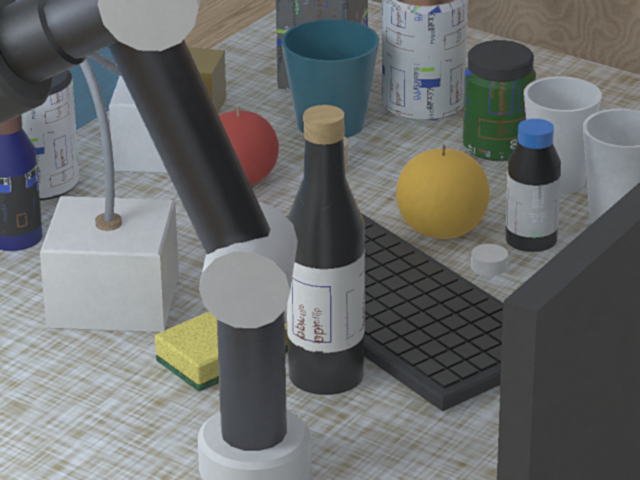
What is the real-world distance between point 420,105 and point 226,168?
63.3cm

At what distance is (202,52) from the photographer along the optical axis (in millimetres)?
2171

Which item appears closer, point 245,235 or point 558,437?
point 558,437

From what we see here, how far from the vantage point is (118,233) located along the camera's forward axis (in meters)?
1.831

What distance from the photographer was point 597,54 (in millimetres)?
2375

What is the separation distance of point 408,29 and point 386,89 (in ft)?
0.252

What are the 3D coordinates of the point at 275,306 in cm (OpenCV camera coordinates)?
(-3.1, 4.6, 156.3)

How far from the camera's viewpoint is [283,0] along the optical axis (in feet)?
7.111

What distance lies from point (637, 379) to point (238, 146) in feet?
2.454

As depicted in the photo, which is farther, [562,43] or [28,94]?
[562,43]

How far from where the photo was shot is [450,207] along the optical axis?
6.304ft

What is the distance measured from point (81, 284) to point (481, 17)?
77.1cm

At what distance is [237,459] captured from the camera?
5.353ft

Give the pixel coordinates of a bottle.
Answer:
[326,265]

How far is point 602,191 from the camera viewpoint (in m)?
1.949

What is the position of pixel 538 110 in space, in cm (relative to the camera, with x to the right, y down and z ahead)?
(19.3, -11.4, 199.0)

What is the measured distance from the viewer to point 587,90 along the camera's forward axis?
6.653 ft

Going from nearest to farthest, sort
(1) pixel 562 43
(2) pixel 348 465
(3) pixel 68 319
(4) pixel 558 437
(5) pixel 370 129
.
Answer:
(4) pixel 558 437 → (2) pixel 348 465 → (3) pixel 68 319 → (5) pixel 370 129 → (1) pixel 562 43
